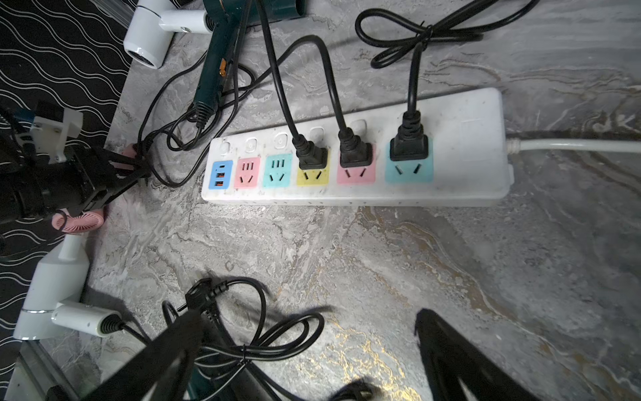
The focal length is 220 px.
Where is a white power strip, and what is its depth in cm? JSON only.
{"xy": [464, 174], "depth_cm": 15.9}
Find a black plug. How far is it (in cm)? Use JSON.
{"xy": [357, 156], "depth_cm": 18.4}
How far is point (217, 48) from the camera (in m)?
0.32
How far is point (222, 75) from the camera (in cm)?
32.5
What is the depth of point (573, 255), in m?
0.15
